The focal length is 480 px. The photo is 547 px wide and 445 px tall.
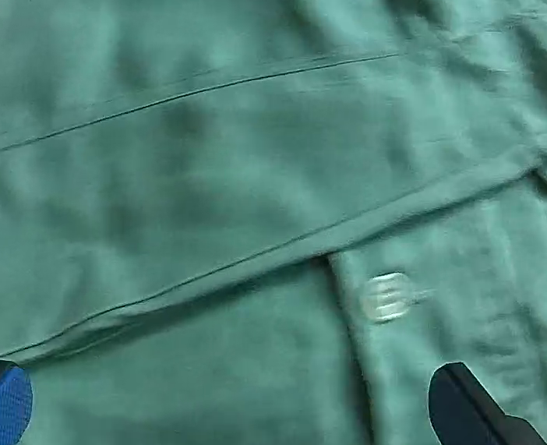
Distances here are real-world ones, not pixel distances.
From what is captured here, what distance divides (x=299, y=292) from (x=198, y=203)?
0.151 feet

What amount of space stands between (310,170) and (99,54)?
101mm

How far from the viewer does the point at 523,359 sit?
14.8 centimetres

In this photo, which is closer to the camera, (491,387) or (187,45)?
(491,387)

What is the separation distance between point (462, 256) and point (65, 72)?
0.171 meters

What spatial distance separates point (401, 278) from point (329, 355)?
35 mm

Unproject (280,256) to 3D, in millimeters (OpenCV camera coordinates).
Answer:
(2, 11, 159)

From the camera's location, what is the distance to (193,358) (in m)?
0.149

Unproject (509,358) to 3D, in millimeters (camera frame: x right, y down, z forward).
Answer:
(82, 47, 148)

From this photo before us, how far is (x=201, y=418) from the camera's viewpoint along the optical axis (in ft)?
0.464

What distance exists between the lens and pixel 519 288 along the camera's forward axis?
0.157 m

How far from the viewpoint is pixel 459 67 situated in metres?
0.185

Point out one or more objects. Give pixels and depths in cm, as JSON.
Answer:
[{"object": "green jacket", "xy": [224, 130], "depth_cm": 17.4}]

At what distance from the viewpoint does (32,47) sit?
0.183 metres

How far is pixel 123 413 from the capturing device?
142 millimetres

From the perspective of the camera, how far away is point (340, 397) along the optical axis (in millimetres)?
144
